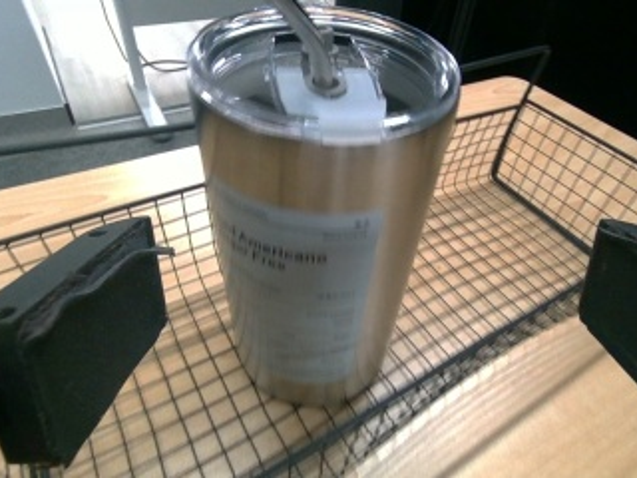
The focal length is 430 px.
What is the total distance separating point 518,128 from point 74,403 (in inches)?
18.92

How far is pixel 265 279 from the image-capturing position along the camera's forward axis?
15.8 centimetres

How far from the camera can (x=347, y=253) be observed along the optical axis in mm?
144

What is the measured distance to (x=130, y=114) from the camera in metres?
1.57

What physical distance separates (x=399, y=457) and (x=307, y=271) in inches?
4.76

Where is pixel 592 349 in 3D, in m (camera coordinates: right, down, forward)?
(0.169, 0.068, 0.256)

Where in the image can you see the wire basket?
(560, 180)

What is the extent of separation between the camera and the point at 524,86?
53.5 cm

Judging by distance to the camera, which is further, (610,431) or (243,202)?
(610,431)

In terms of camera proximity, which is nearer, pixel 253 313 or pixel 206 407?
pixel 253 313

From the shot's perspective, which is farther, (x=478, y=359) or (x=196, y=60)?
(x=478, y=359)

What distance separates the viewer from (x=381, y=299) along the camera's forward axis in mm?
171

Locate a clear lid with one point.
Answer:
(351, 108)

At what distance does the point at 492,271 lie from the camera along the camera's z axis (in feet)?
0.98

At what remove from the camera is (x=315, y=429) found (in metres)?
0.22

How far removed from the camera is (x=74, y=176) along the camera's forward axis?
35.7 cm

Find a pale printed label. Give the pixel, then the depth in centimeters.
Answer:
(295,289), 15.7 centimeters

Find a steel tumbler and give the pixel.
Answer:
[321,210]

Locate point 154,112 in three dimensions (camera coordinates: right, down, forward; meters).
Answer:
(-0.584, -0.452, 1.579)

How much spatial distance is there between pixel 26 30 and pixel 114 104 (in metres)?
0.33

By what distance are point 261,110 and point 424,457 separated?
182 mm
